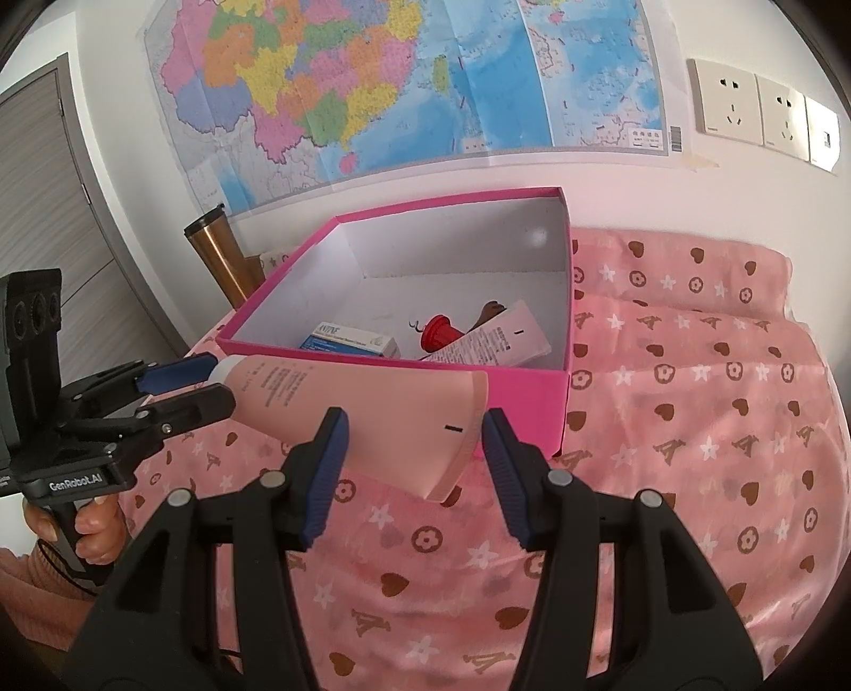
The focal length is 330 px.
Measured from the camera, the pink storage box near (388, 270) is 17.8 in away.
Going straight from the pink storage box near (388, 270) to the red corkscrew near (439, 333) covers 7.9 in.
